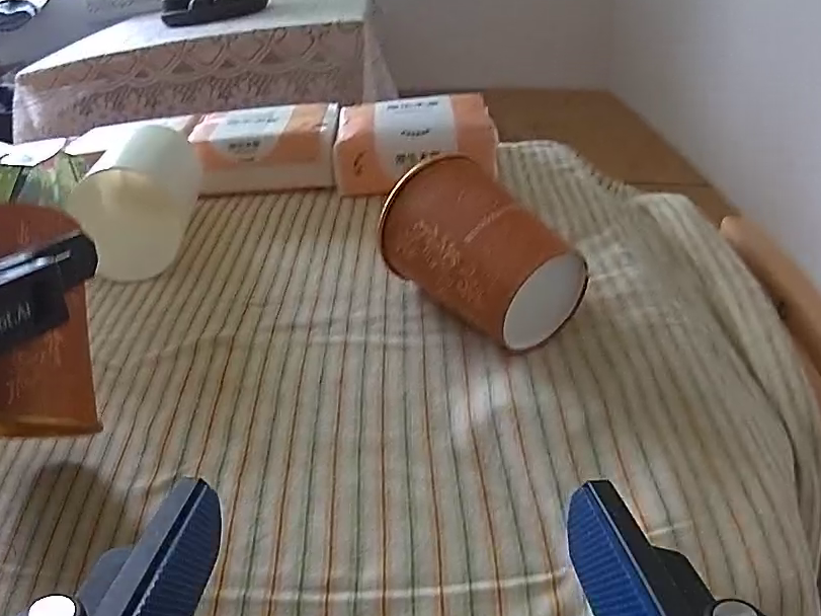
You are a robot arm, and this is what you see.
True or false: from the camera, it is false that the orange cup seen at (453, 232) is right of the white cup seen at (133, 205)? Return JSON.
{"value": "false"}
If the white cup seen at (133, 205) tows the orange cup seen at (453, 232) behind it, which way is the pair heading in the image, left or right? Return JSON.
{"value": "left"}
